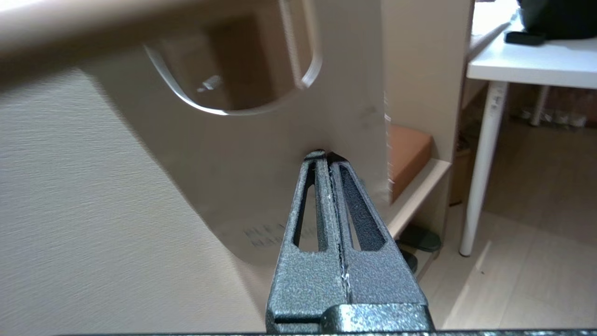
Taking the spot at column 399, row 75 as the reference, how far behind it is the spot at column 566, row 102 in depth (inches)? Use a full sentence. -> The distance from the camera to the spot at column 566, row 102 exceeds that to the spot at column 399, row 75 by 27.1 in.
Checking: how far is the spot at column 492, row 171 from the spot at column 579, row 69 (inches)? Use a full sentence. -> The real-world distance between the spot at column 492, row 171 and the spot at column 579, row 69 is approximately 33.8 in.
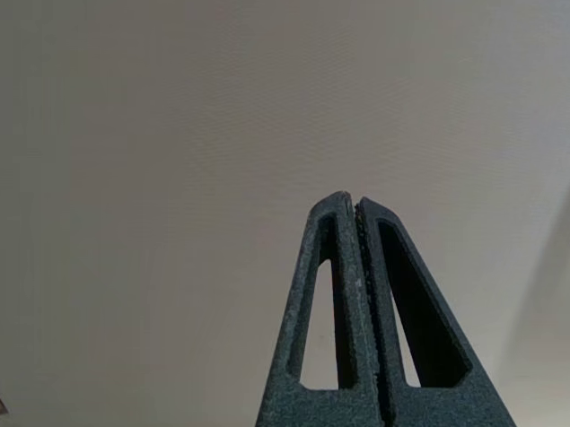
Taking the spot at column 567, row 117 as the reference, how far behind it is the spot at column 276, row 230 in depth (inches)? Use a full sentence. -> The distance from the camera to the spot at column 276, row 230 exceeds that to the spot at column 567, row 117 by 3.6 in.
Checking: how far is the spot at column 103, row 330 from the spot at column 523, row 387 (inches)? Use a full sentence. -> The real-world distance between the spot at column 103, row 330 and the spot at column 523, row 387 is approximately 21.6 in.
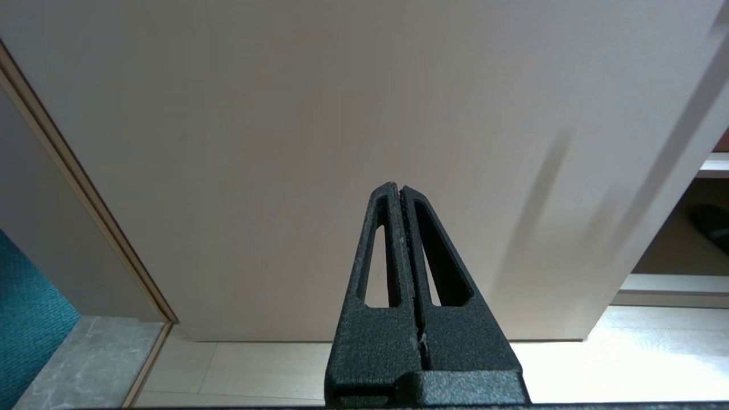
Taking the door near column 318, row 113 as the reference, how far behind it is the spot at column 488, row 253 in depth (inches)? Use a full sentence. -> The distance from the camera to the spot at column 488, row 253 exceeds that to the door near column 318, row 113 by 6.7 in.
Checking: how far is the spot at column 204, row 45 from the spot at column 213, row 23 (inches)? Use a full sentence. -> The real-world distance between the spot at column 204, row 45 and the spot at column 213, row 23 is approximately 1.2 in.
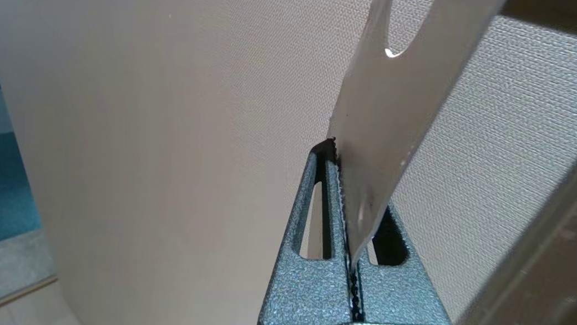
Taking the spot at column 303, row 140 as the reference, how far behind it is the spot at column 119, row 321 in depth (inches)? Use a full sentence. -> The distance from the camera to the spot at column 119, row 321 exceeds that to the spot at column 303, row 140 by 17.4 in.
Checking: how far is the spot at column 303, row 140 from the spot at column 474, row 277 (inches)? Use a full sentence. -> The real-world distance between the spot at column 303, row 140 and the spot at column 474, row 277 is approximately 4.5 in.
